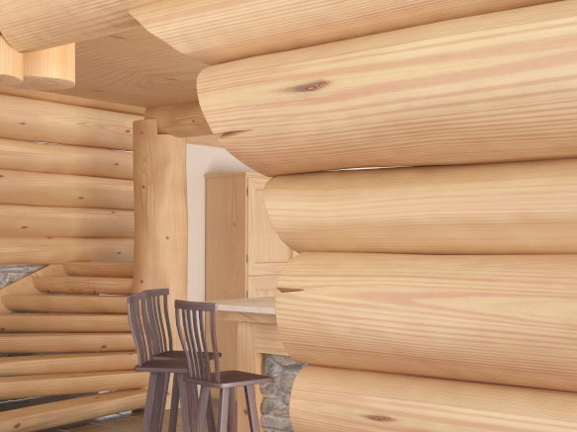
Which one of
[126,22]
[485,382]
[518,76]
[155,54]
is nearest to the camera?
[518,76]

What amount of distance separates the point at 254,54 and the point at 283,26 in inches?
10.1

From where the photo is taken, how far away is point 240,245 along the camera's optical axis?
9.14m

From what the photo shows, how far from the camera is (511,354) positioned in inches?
113

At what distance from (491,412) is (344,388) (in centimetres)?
60

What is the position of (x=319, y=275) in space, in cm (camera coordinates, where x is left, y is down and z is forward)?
(-12, 23, 337)

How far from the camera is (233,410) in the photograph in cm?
540

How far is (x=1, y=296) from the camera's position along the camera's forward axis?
8.89 metres

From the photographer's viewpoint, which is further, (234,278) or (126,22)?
(234,278)

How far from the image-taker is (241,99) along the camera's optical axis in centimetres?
355

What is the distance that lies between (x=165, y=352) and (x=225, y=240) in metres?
2.97

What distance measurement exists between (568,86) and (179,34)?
1.84 meters

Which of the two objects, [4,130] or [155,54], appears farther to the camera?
[4,130]

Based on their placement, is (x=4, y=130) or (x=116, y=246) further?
(x=116, y=246)

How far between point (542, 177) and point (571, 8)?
21.5 inches

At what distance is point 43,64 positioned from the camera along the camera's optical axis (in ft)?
16.8

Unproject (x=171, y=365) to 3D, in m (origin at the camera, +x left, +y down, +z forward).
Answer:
(0.77, 0.99, 5.73)

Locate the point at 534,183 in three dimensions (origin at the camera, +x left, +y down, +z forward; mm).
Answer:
(-819, -108, 2971)

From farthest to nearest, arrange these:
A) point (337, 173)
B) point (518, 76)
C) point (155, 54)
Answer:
point (155, 54) > point (337, 173) > point (518, 76)

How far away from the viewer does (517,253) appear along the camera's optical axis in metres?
3.06

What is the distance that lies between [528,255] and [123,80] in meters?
5.07

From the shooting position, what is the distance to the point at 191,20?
12.7ft

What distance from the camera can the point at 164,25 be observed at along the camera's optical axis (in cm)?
397
